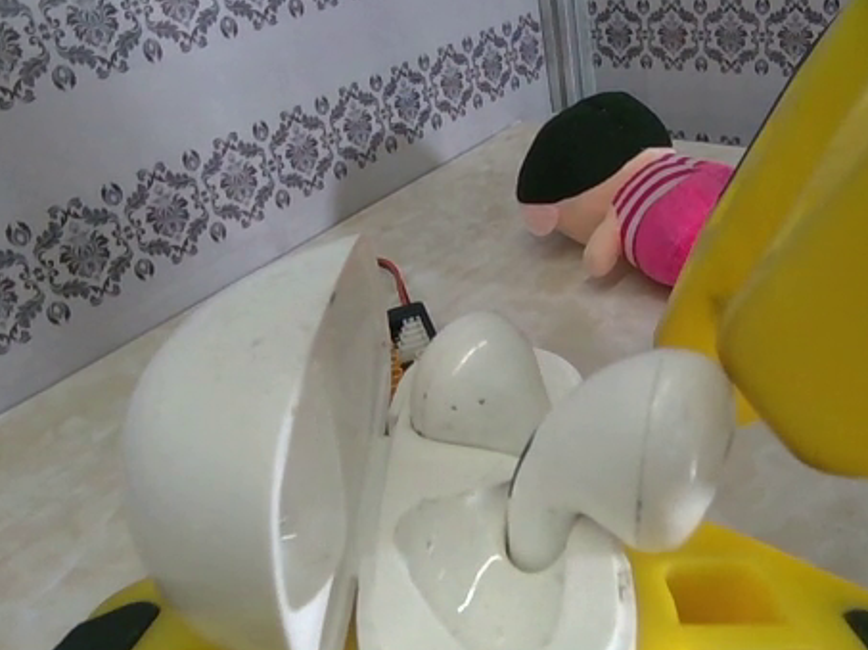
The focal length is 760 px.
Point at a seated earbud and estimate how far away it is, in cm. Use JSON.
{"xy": [627, 455], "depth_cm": 5.4}
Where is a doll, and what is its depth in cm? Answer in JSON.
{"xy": [606, 179], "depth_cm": 48.1}
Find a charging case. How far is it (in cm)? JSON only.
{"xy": [296, 509], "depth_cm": 5.1}
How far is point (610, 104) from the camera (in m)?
0.514
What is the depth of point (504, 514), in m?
0.062
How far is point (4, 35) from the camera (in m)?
0.424
